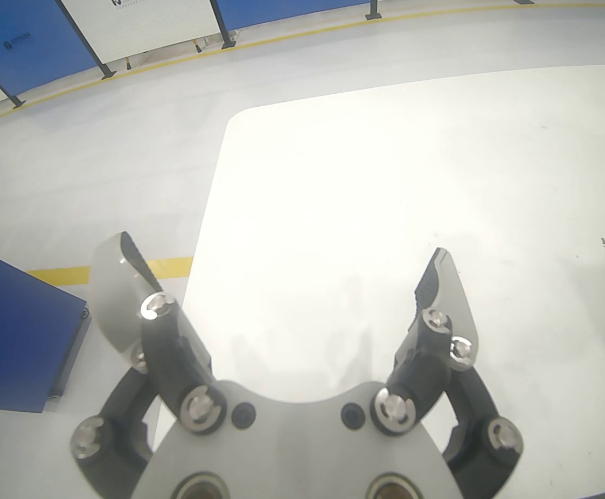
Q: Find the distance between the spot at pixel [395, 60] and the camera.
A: 1.87 m
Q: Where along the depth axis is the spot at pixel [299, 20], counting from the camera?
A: 2.45 m
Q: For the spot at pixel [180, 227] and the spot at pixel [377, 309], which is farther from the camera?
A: the spot at pixel [180, 227]
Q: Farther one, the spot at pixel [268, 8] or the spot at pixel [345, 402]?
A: the spot at pixel [268, 8]
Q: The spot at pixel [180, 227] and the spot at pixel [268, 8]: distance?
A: 2.43 m
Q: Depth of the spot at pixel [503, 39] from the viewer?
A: 1.82 m
